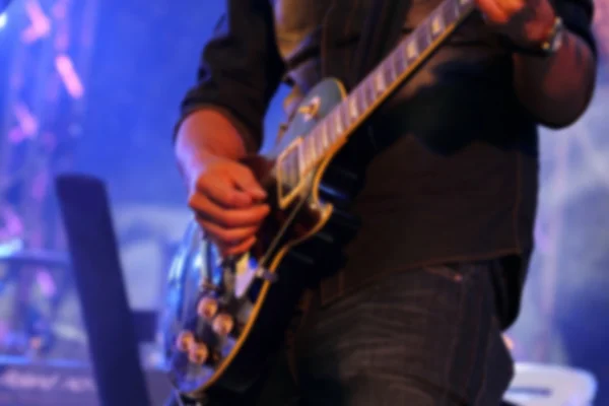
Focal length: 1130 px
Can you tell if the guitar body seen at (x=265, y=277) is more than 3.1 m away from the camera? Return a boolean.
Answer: false
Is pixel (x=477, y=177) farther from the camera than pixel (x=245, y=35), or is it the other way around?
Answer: pixel (x=245, y=35)
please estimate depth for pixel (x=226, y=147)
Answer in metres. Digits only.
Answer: 1.54
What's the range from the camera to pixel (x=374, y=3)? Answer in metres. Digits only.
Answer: 1.35
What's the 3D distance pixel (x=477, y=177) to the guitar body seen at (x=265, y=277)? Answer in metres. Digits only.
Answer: 0.27
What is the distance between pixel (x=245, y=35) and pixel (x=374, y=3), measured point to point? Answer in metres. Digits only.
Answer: 0.34
